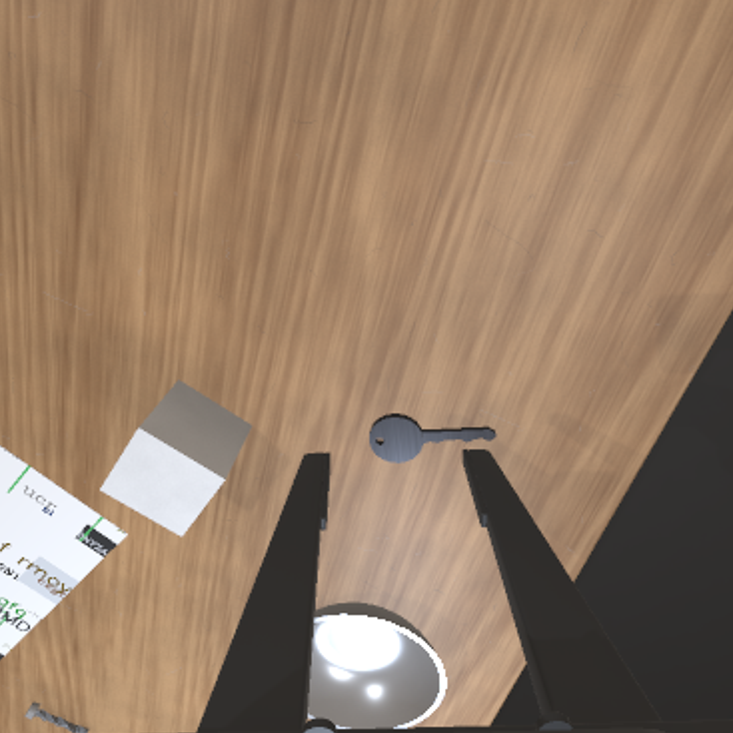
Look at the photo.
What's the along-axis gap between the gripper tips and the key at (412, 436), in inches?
approx. 3.3 in
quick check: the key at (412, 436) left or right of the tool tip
right
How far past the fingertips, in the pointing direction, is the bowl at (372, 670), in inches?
approx. 3.4 in
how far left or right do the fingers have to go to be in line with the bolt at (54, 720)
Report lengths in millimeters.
left by 220 mm
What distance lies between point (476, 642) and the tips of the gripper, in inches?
approx. 8.5 in
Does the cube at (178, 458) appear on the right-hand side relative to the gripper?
no
